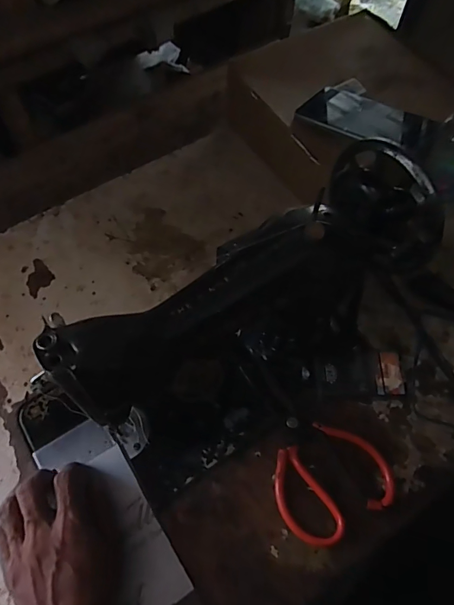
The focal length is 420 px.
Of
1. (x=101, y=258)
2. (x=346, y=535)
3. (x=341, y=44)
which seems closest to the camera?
(x=346, y=535)

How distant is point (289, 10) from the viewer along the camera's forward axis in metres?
0.764

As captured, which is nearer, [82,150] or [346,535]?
[346,535]

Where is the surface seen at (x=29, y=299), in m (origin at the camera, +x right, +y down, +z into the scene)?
(-0.246, -0.001, 0.535)

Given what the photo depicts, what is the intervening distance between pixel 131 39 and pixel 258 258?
1.562 feet

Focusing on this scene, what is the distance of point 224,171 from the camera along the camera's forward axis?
25.73 inches

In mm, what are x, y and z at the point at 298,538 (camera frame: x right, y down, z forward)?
(68, 227, 390)

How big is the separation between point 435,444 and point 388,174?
279 mm

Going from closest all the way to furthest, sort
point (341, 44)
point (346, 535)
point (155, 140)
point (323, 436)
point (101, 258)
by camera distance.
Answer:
point (346, 535) < point (323, 436) < point (101, 258) < point (341, 44) < point (155, 140)

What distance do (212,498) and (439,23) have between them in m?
0.840

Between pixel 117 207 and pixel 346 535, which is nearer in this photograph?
pixel 346 535

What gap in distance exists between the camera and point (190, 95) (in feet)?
2.471

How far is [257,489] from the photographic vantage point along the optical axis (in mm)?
417

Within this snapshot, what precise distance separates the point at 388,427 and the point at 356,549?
0.412 ft

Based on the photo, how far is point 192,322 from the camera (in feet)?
1.102

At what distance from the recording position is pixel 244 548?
0.387 metres

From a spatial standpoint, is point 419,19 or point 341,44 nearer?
point 341,44

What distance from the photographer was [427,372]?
0.475 metres

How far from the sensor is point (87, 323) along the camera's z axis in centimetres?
32.4

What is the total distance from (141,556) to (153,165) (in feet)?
1.720

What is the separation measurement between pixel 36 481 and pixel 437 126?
58.6 centimetres

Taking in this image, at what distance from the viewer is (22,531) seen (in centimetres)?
35.0

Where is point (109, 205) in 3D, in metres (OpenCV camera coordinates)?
(-0.166, -0.134, 0.614)
